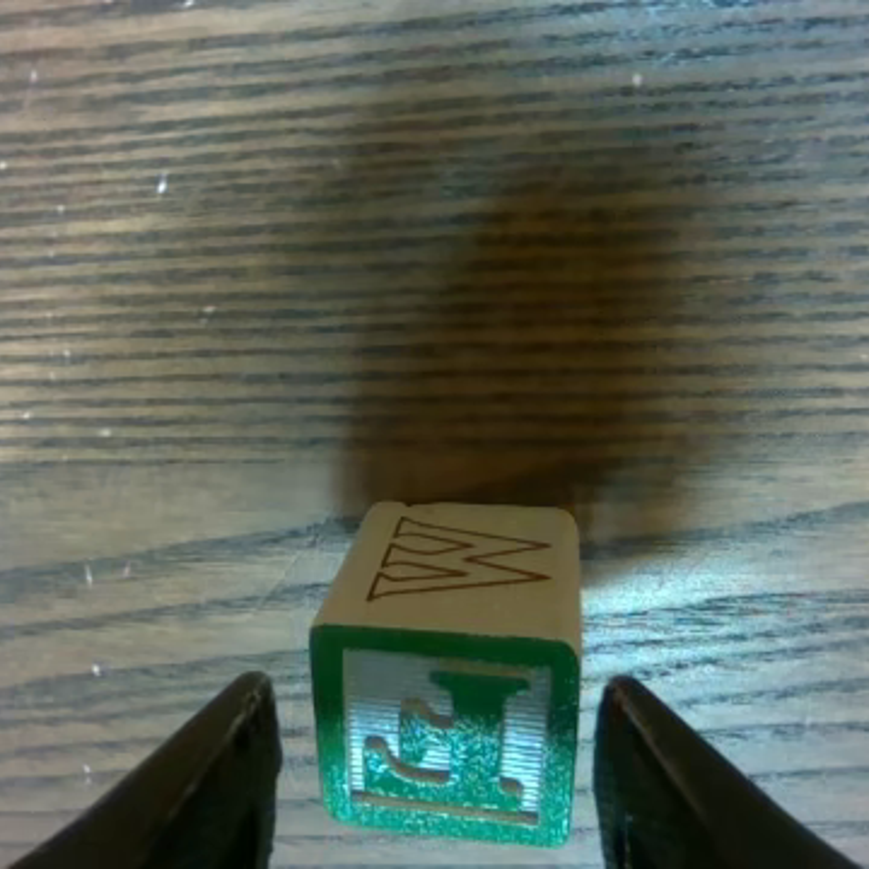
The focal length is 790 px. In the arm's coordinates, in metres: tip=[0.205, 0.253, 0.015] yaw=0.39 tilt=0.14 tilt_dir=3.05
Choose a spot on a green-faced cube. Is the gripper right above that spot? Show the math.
Green-faced cube: pixel (447, 619)
Spot straight below the gripper: (430, 718)
Gap right in the image ≈ 0.003 m
Gap up in the image ≈ 0.017 m
Image right, in the arm's axes = (cos(yaw), sin(yaw)) = (cos(0.39), sin(0.39)) = (0.925, 0.380)
Image up, in the arm's axes = (-sin(yaw), cos(yaw)) = (-0.380, 0.925)
Move = gap right * image right + gap up * image up = 0.003 * (0.925, 0.380) + 0.017 * (-0.380, 0.925) = (-0.004, 0.017) m
Goal = tip + move = (0.205, 0.253) + (-0.004, 0.017) = (0.201, 0.270) m
Distance to move = sqrt((-0.004)^2 + 0.017^2) = 0.017 m
Lined up (within 0.02 m)? 0.017 < 0.02, so yes
